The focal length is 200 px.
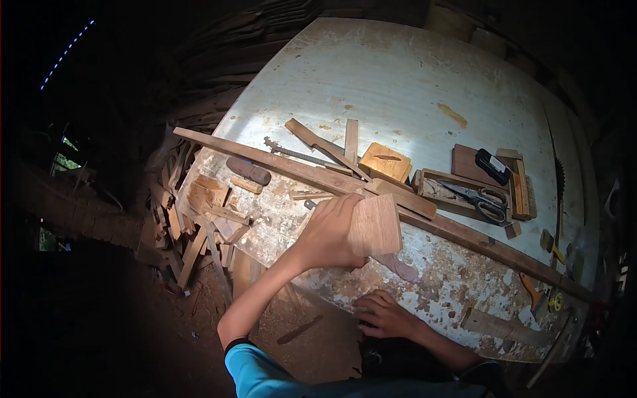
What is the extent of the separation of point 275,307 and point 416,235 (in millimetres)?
1156

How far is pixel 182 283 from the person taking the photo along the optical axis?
1321 mm

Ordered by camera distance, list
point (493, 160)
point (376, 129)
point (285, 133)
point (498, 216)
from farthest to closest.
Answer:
1. point (285, 133)
2. point (376, 129)
3. point (493, 160)
4. point (498, 216)

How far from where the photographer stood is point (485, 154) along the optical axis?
384mm

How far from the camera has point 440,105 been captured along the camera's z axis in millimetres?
517

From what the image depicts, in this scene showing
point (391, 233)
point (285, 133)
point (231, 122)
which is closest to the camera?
point (391, 233)

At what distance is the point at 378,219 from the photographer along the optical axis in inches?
11.91

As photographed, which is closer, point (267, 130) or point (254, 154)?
point (254, 154)

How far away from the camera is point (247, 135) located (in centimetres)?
63.5

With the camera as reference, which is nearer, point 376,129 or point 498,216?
point 498,216

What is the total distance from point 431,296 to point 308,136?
0.525m

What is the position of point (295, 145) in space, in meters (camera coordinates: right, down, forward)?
(-0.077, -0.172, 0.568)

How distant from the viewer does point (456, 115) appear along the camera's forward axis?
49.7 cm

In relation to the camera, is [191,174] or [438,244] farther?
[191,174]

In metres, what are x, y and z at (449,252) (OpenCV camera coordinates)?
(0.293, 0.108, 0.394)

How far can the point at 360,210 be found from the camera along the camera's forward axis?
31.7 cm

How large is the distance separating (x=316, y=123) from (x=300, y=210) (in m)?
0.268

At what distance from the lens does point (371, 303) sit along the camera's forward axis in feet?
1.186

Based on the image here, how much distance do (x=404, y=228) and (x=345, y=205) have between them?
21.4 cm

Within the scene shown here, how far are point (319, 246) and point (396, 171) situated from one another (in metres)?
0.258

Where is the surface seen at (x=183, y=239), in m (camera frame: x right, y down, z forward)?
(-1.315, 0.322, 1.579)

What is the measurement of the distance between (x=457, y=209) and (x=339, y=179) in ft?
0.915

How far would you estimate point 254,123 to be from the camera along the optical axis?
64.4 centimetres
